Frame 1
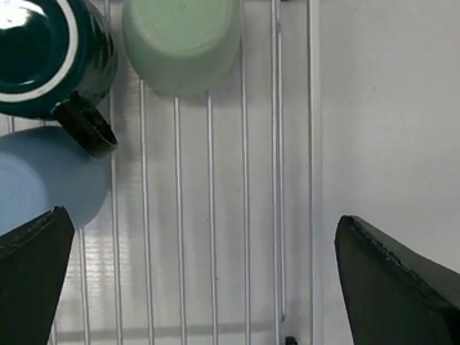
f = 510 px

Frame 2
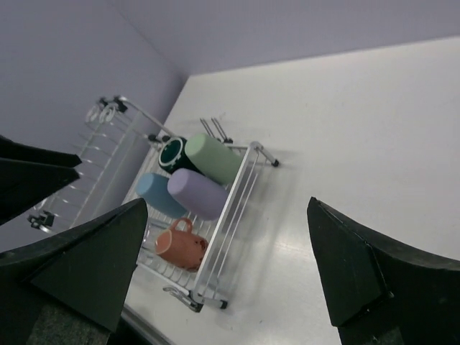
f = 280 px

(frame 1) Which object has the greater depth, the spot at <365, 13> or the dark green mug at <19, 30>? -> The spot at <365, 13>
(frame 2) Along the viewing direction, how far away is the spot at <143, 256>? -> Roughly 69.5 centimetres
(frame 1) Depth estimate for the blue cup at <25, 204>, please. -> Roughly 24.8 centimetres
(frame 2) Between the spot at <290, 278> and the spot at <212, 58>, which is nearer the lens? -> The spot at <290, 278>
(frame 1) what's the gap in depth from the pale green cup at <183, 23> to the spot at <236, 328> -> Roughly 17.7 centimetres
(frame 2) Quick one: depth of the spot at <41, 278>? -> Roughly 7.0 centimetres
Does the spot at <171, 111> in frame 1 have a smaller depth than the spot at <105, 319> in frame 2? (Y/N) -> N
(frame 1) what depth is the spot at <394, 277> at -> Roughly 10.2 centimetres
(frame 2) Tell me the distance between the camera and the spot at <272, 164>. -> Roughly 60.3 centimetres
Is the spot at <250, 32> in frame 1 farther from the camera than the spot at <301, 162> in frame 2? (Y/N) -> N
